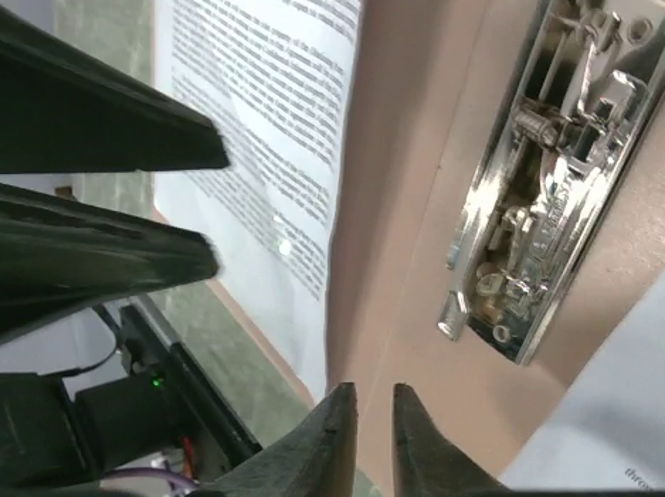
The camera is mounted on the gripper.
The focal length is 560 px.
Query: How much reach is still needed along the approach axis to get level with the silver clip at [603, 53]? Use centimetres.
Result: 5.0 centimetres
